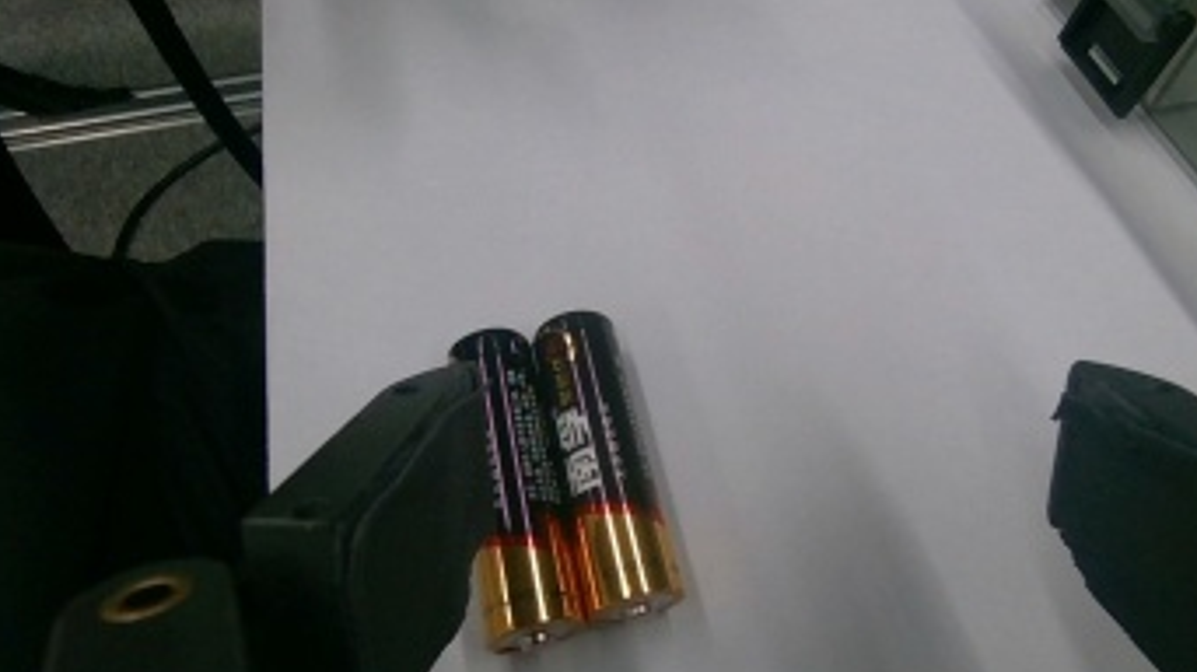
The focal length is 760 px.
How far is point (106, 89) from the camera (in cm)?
104.8
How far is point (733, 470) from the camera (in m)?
0.129
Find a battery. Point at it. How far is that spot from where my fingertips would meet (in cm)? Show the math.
Where the fingertips would meet: at (762, 415), depth ~ 11.2 cm
Battery: at (624, 540), depth ~ 10.8 cm
Forward = object depth - fingertip depth = 10.8 - 11.2 = -0.4 cm
Right of the fingertips ~ -2.0 cm
Down from the fingertips ~ 1.8 cm
Total distance = sqrt(forward**2 + right**2 + down**2) = sqrt((-0.4)**2 + (-2.0)**2 + 1.8**2) = 2.7 cm
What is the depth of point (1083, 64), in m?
0.177
